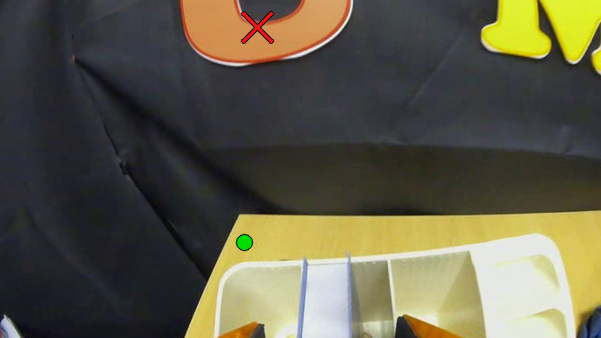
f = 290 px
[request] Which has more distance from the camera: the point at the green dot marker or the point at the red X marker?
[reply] the point at the green dot marker
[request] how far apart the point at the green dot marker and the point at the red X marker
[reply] 43.0 cm
